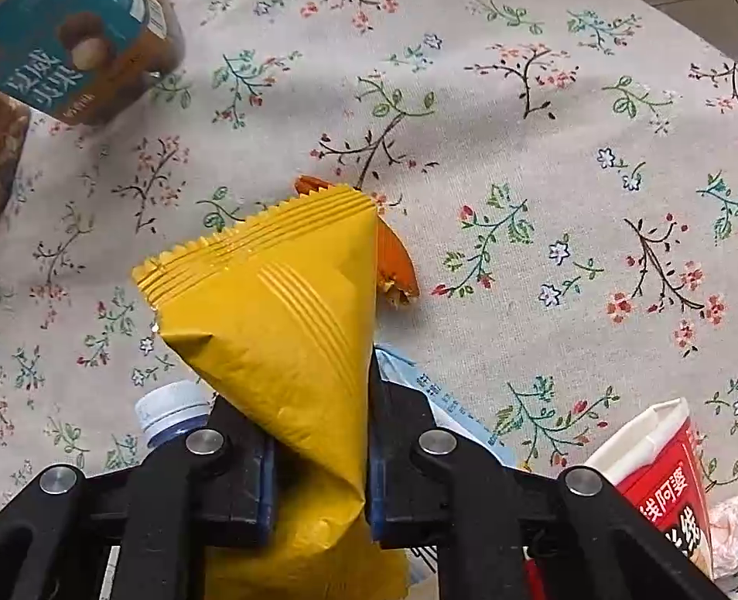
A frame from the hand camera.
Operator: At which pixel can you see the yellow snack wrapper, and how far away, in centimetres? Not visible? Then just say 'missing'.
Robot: x=286, y=317, 8.6 cm
